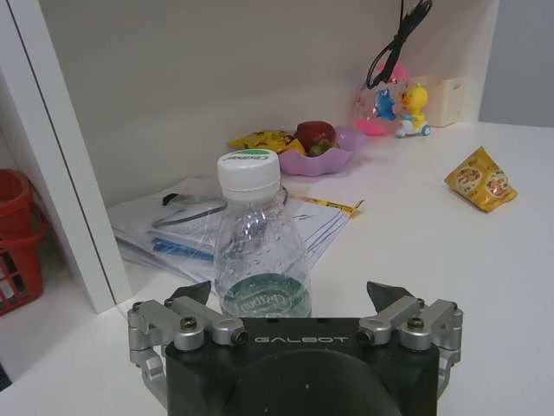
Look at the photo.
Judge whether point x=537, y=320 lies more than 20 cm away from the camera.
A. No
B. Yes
B
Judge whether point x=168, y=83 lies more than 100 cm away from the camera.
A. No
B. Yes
A
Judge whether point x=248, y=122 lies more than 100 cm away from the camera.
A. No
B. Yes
A
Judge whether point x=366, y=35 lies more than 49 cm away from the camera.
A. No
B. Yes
B
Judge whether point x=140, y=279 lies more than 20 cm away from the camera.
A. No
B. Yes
B
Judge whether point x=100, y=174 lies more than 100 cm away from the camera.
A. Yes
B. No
B
